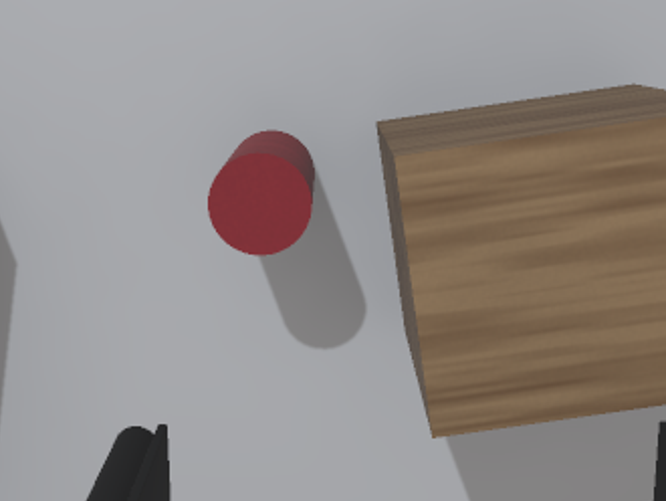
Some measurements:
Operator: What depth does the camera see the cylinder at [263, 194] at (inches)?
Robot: 6.4
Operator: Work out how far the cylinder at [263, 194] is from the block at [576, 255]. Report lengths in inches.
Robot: 2.0
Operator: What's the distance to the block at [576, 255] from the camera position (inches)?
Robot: 5.7
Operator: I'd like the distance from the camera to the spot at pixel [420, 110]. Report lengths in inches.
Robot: 7.7
